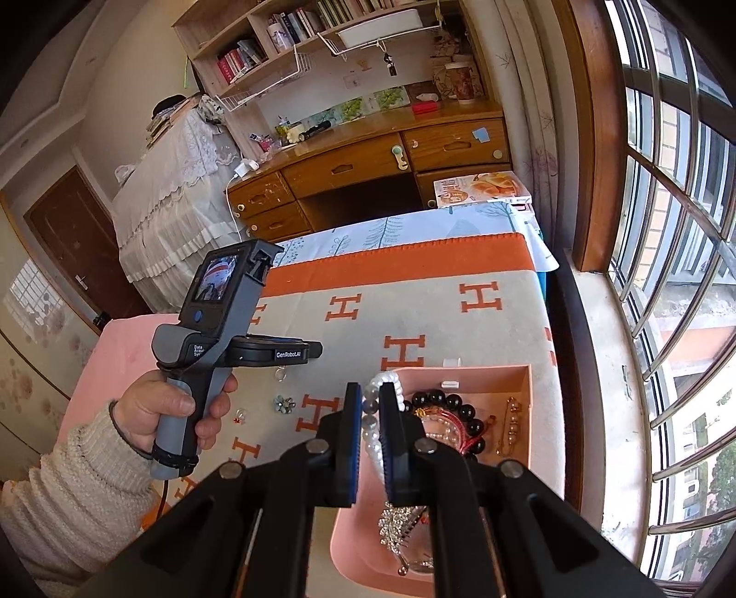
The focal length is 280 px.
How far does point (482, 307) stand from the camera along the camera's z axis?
0.963 feet

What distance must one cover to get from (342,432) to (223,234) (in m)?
1.420

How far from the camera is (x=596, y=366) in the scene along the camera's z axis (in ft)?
1.627

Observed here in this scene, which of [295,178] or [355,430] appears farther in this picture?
[295,178]

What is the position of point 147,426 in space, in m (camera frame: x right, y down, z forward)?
(-0.175, 0.086, 0.159)

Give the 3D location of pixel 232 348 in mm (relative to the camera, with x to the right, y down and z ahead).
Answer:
(-103, 24, 193)

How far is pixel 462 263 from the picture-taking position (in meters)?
0.347

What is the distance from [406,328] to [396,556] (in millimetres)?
232

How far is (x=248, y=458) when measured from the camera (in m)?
0.271

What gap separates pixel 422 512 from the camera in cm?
15.9

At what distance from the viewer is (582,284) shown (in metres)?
0.642

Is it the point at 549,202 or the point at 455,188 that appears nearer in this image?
the point at 455,188

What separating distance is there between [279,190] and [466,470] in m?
1.193

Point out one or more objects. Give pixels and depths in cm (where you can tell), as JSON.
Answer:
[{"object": "white pearl strand", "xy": [371, 421]}, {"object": "pendant", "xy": [281, 375], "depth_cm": 33.3}, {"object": "rhinestone brooch", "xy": [400, 525], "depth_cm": 15.7}, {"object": "black bead bracelet", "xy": [453, 405]}, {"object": "wooden desk", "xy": [368, 161], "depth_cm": 87.2}, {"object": "gold pin", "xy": [511, 428], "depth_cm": 19.8}]

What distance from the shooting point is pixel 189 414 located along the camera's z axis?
0.166 meters

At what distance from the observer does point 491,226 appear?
37.7cm

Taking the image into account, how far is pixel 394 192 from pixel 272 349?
0.954 metres

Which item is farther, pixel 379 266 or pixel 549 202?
pixel 549 202
